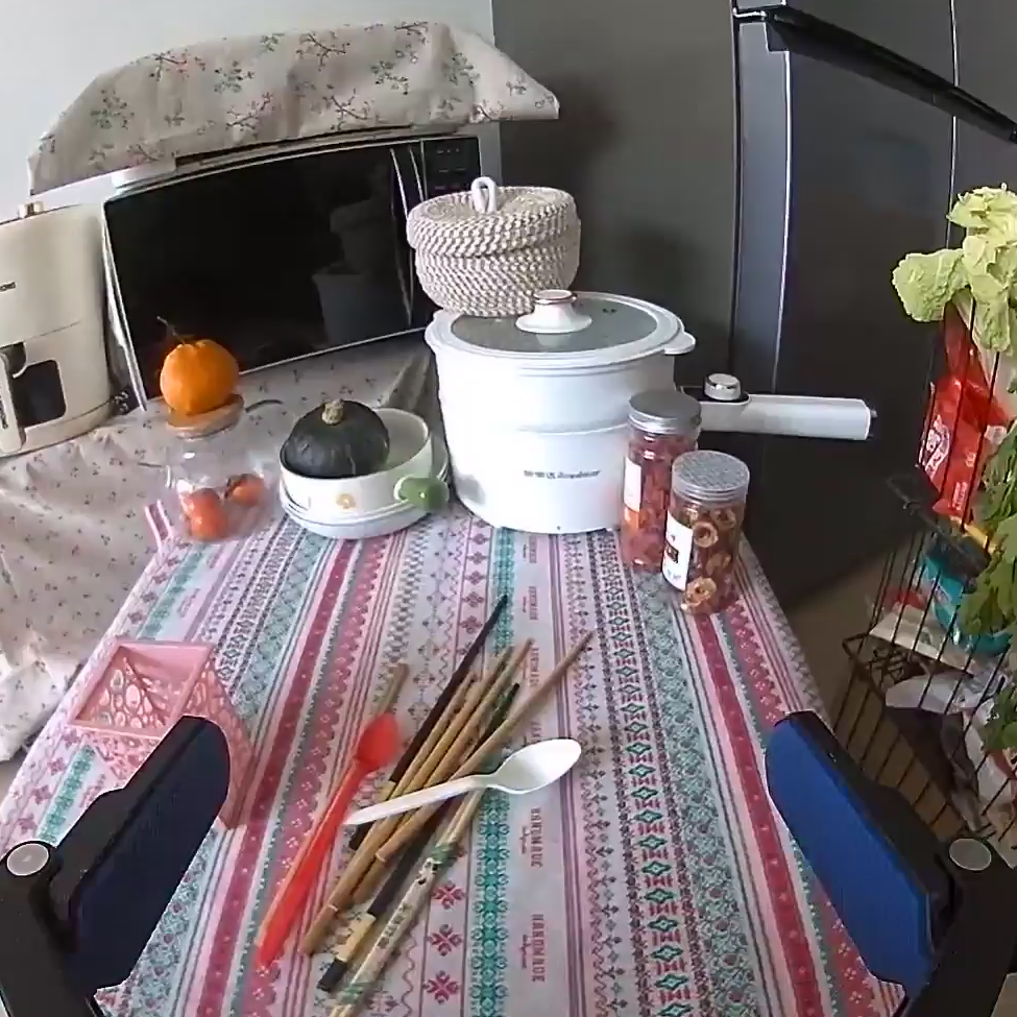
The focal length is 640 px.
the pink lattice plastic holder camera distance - 36.9 centimetres
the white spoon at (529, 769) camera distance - 37.4 centimetres
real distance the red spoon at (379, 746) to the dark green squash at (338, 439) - 29.3 centimetres
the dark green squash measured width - 9.6 centimetres
